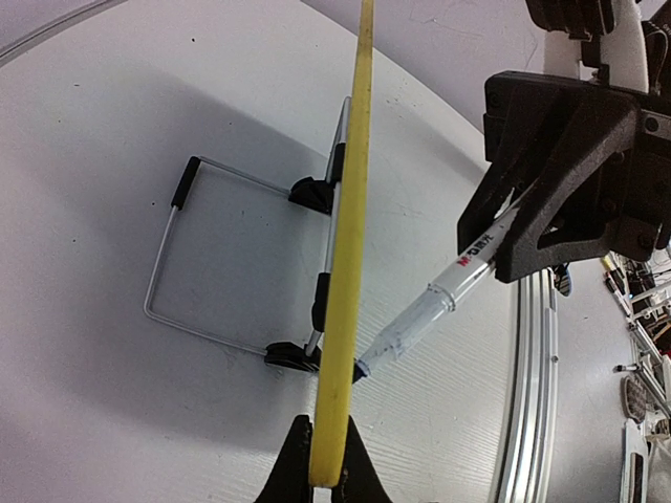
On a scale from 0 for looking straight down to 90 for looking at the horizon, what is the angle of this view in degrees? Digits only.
39
